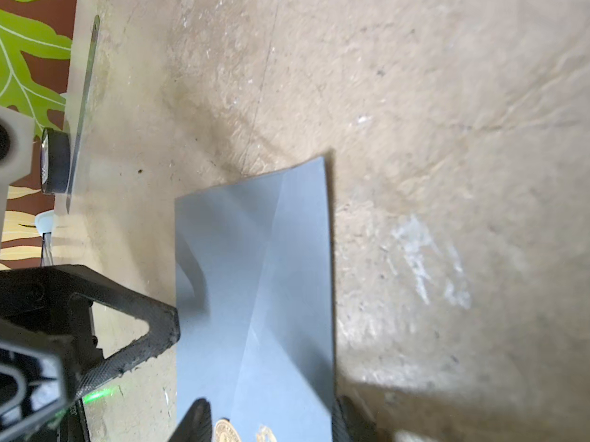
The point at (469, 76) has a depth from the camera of 7.8 centimeters.
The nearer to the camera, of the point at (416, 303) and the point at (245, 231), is the point at (416, 303).
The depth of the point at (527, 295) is 6.9 centimeters.
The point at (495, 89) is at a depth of 7.5 centimeters.
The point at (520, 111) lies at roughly 7.2 centimeters from the camera.
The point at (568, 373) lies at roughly 6.4 centimeters from the camera.
